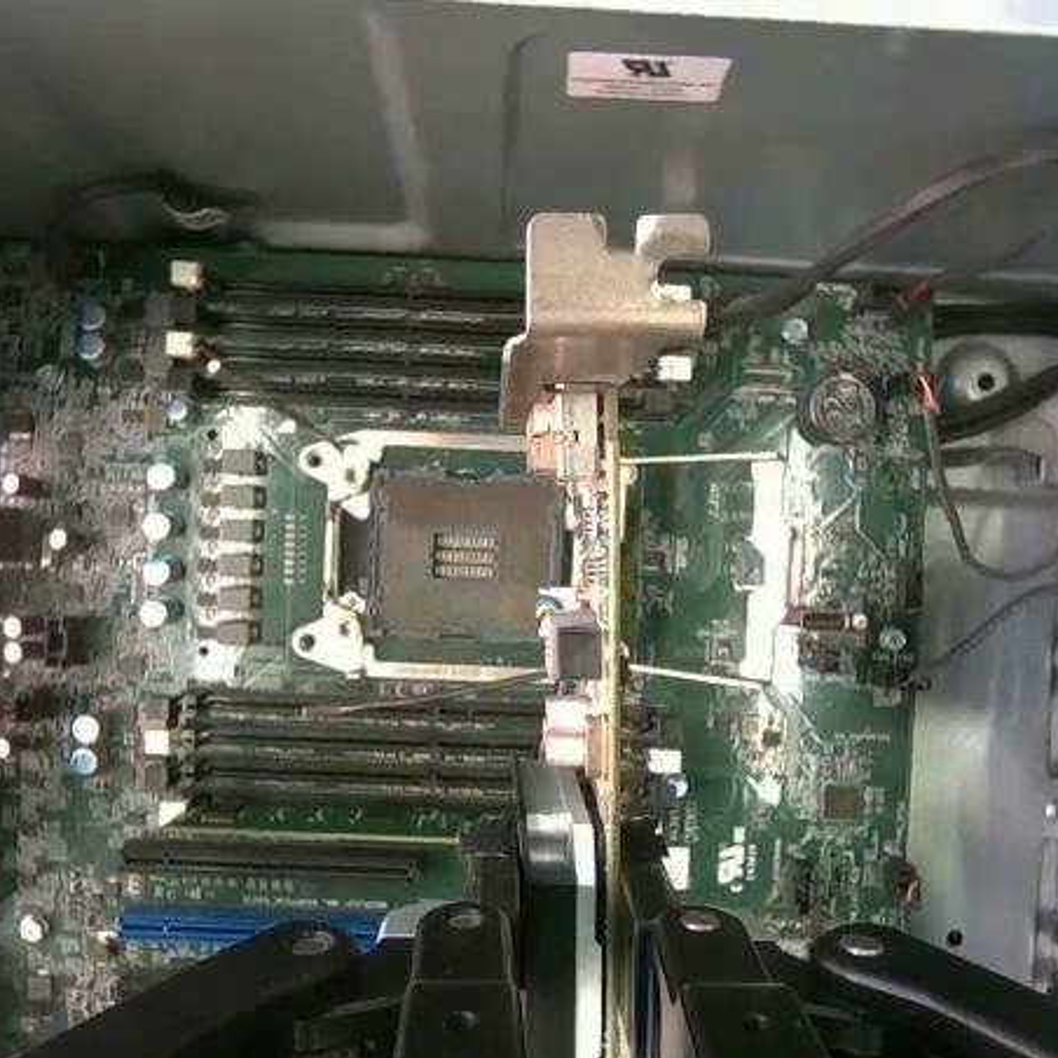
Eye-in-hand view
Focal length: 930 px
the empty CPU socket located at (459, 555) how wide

5.7 cm

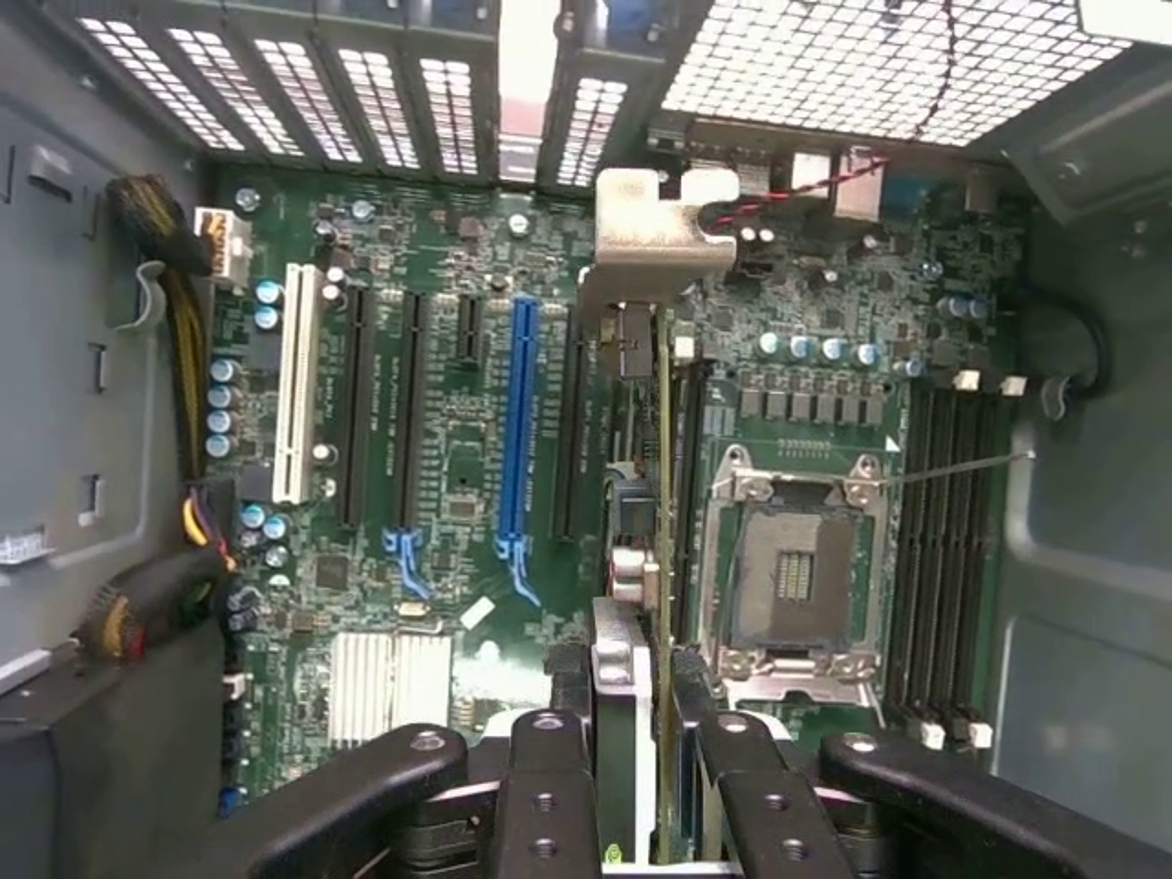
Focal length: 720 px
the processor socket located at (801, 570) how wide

7.7 cm

